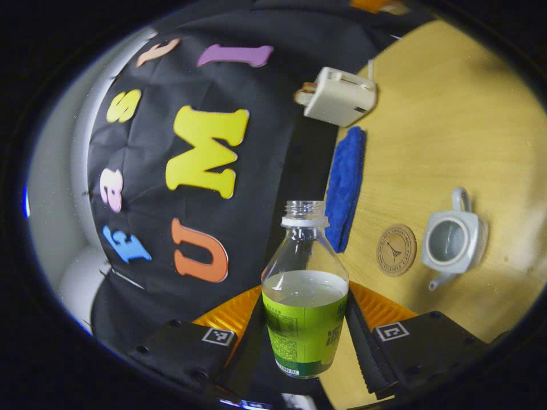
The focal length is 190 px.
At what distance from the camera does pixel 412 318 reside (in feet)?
0.173

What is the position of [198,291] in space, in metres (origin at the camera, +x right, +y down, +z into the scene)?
(-0.367, 0.446, 0.708)

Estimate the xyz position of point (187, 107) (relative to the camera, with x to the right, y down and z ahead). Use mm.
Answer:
(-333, -401, 531)

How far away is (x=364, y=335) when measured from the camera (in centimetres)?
5.7

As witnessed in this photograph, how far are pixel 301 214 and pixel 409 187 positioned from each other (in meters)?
0.221

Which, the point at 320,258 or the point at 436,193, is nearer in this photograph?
the point at 320,258

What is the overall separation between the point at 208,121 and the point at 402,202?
622mm

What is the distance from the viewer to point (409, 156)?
222mm

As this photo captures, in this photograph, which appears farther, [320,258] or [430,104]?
[430,104]

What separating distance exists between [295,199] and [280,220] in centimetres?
9.7

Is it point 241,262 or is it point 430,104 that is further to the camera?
point 241,262

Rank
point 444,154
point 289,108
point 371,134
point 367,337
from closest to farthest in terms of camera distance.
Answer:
point 367,337
point 444,154
point 371,134
point 289,108

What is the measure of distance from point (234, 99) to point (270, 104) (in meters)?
0.129

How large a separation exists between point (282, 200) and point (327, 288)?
517mm

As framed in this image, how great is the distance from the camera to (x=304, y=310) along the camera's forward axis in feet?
0.282

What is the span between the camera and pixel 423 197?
0.597 ft

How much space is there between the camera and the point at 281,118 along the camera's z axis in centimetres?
54.2

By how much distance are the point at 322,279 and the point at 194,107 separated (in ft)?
2.318

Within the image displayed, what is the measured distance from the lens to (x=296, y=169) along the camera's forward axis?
58.7 centimetres

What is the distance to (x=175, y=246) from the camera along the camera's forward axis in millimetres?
696

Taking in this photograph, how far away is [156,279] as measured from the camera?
724 mm

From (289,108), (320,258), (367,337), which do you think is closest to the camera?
(367,337)

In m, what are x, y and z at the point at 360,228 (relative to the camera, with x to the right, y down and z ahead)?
(0.176, 0.054, 0.337)
